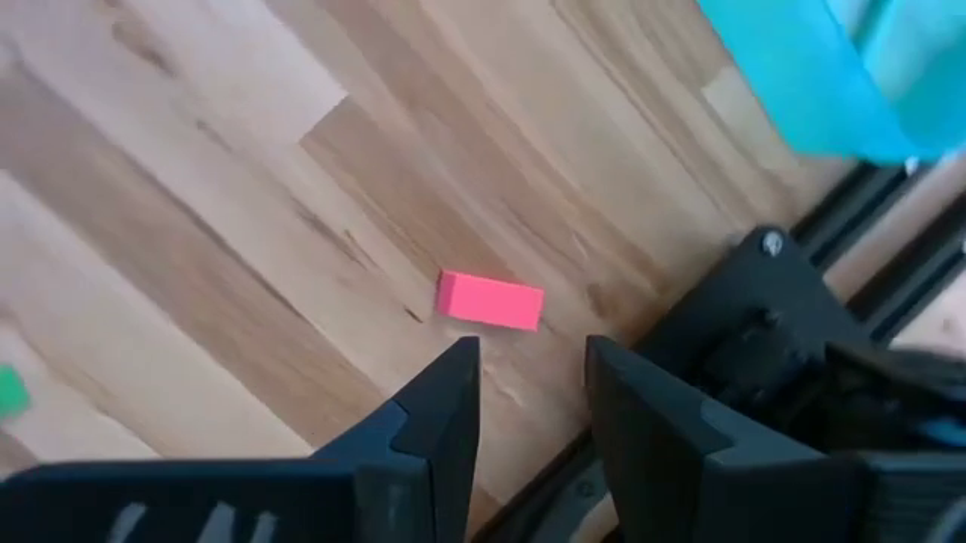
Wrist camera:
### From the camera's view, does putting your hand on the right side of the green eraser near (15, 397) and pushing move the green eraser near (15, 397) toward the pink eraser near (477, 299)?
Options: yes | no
no

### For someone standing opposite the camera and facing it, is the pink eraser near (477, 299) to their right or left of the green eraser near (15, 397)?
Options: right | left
left

